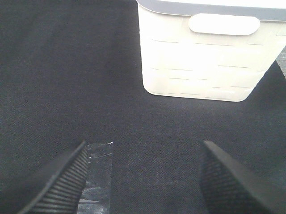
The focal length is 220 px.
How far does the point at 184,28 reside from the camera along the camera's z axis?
0.966 ft

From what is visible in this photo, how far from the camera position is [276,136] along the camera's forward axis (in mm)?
405

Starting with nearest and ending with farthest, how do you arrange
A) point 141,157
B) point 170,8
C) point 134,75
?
point 170,8
point 141,157
point 134,75

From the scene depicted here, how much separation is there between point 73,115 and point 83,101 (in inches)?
1.45

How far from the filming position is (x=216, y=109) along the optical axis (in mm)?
438

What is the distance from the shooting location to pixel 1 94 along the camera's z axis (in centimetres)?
44.3

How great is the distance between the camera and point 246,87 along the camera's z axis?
398mm

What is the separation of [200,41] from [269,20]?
0.084 m

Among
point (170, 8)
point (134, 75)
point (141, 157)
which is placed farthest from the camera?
point (134, 75)

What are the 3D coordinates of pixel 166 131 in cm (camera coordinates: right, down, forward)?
(4.3, 5.8, 40.4)

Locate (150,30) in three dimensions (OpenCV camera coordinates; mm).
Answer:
(10, -93, 304)

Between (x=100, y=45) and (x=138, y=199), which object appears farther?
(x=100, y=45)

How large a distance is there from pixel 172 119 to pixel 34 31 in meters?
0.418

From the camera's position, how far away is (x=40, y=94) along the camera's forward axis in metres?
0.446

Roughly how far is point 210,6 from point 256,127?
25.6 centimetres

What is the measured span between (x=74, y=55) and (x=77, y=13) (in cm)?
17.3

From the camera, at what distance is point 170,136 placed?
398 mm

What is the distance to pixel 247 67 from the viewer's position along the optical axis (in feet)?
1.151

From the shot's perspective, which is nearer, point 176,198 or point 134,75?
point 176,198

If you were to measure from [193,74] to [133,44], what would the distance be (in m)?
0.227

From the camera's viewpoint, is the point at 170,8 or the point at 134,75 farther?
the point at 134,75

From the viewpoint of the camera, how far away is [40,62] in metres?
0.502

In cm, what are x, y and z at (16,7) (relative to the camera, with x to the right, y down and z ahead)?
(-35.5, -25.8, 63.1)
